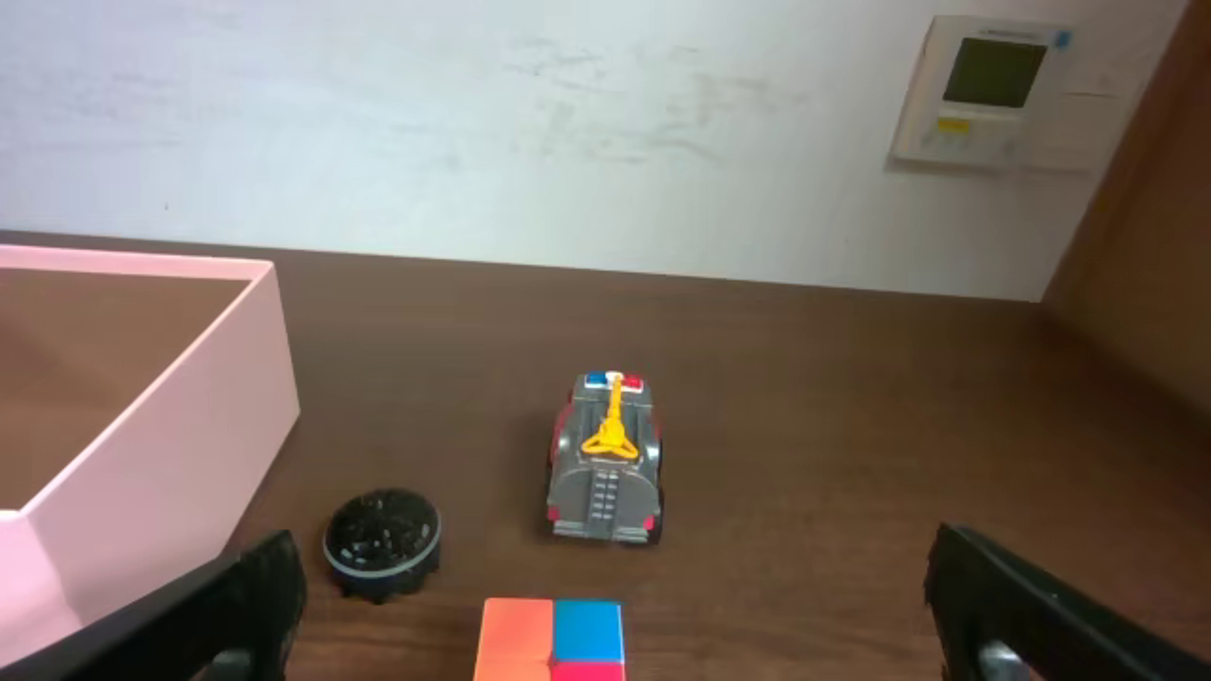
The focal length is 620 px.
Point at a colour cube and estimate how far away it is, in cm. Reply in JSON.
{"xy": [551, 640], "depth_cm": 21.1}
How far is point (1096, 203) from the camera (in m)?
0.602
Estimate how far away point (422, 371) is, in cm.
43.5
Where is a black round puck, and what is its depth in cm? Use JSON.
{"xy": [381, 540], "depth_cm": 27.6}
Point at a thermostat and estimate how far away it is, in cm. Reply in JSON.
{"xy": [994, 93], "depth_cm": 54.4}
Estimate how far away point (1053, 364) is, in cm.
54.4
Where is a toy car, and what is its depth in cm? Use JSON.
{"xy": [606, 464], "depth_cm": 26.3}
